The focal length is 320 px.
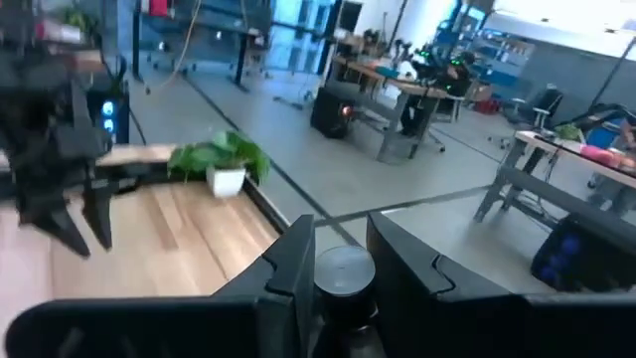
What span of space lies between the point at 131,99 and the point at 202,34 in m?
1.624

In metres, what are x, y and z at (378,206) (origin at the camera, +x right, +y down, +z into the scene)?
(0.503, 0.248, 2.639)

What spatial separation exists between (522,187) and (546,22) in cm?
330.0

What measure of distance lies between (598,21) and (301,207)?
475.4 centimetres

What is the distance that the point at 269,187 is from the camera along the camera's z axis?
2.478 metres

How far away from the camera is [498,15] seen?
4.817 m

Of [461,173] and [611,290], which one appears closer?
[611,290]

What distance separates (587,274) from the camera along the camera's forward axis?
2054 millimetres

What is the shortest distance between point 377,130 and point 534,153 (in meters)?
1.541

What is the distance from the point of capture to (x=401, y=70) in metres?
3.488

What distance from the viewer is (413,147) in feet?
12.709

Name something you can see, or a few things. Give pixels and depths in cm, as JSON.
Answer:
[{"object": "chair", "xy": [546, 99], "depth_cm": 456.5}]

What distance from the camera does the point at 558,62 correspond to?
14.455ft

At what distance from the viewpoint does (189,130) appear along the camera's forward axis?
300.5cm

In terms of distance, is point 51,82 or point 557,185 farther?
point 557,185

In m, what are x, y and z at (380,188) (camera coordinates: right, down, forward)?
(0.581, 0.115, 2.954)

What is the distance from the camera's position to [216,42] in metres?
4.566

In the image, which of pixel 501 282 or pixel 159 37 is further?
pixel 159 37
